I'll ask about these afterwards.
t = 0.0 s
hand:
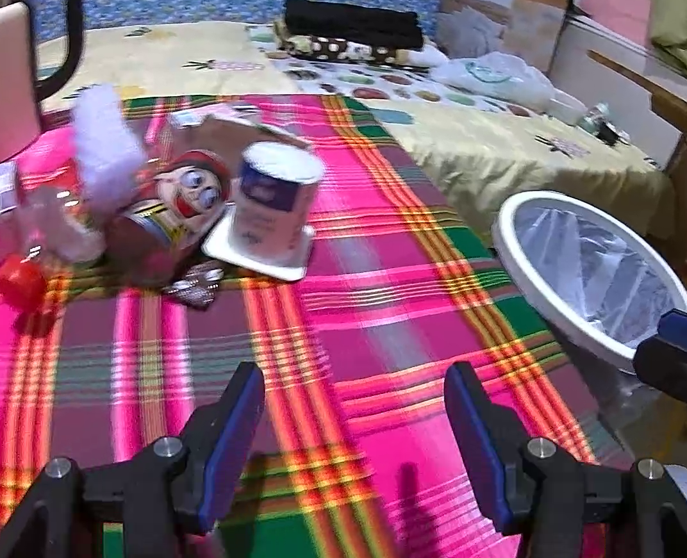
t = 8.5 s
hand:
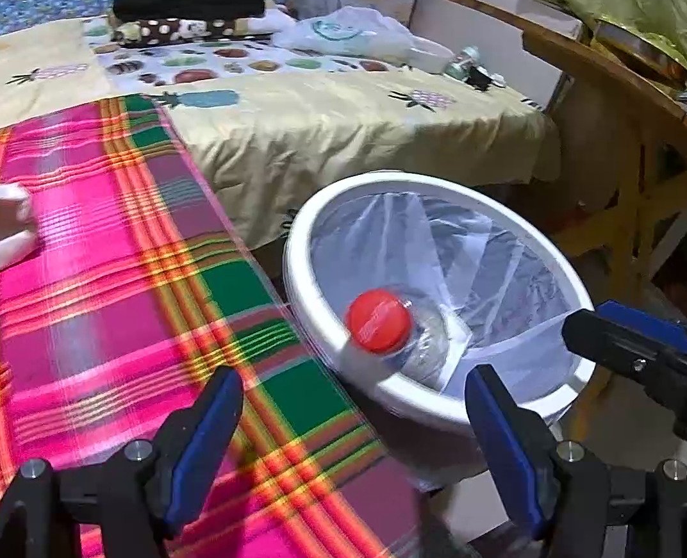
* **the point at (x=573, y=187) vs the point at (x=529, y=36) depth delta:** 44.5 cm
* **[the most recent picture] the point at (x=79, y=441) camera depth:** 13.5 cm
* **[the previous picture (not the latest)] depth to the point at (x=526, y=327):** 24.0 cm
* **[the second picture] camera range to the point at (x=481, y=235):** 36.0 cm
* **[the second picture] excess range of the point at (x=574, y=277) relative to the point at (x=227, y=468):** 14.7 cm
